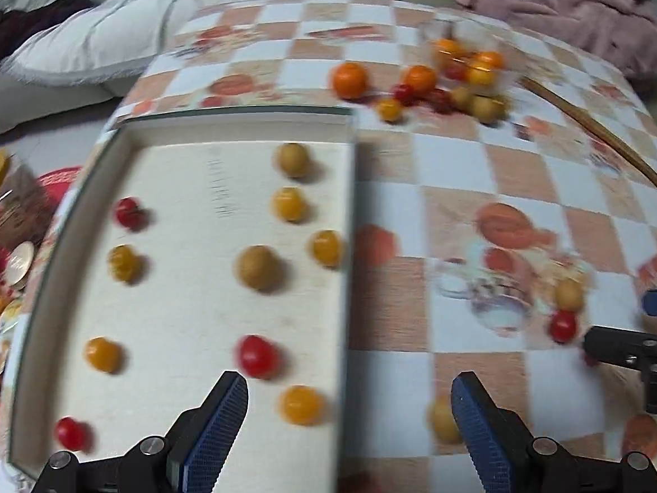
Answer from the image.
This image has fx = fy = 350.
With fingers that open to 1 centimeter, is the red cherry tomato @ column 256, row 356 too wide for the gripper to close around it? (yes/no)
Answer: yes
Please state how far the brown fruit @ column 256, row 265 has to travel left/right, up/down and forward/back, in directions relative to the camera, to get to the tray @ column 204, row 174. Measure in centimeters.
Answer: left 6.2 centimeters, up 7.5 centimeters, forward 5.5 centimeters
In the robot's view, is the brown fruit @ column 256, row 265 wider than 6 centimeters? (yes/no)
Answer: no
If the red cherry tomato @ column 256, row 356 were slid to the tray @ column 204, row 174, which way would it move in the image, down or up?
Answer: up
